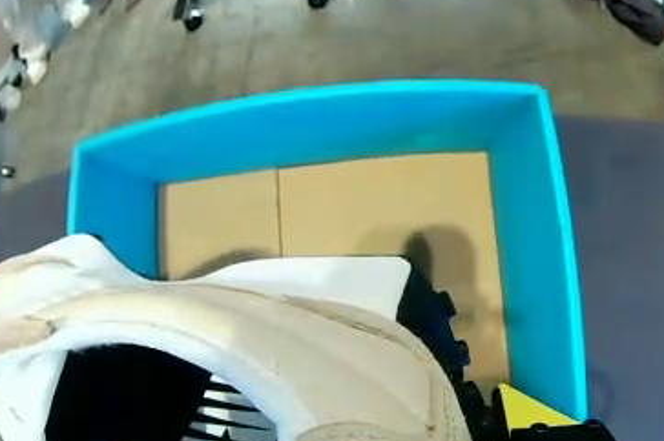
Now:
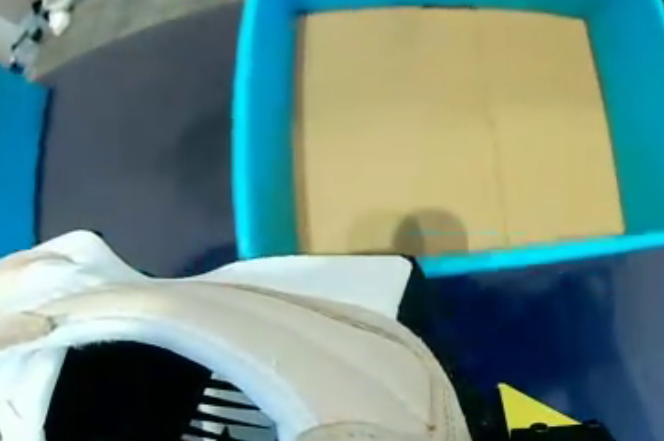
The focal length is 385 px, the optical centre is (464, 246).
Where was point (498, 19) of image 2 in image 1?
[367, 173]
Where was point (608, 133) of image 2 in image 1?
[501, 310]
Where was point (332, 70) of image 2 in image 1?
[191, 257]
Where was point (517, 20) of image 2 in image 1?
[390, 172]
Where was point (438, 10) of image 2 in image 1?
[295, 170]
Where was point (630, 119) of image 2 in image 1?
[519, 307]
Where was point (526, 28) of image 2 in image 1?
[401, 181]
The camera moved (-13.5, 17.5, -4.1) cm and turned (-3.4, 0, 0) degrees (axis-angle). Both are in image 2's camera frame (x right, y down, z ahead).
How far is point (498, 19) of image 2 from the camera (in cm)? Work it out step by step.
Match in image 1: (367, 173)
Lens distortion: too large to triangulate
Estimated depth: about 39.5 cm
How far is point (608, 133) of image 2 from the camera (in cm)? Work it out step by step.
Match in image 1: (501, 310)
Lens distortion: too large to triangulate
Estimated depth: about 42.2 cm
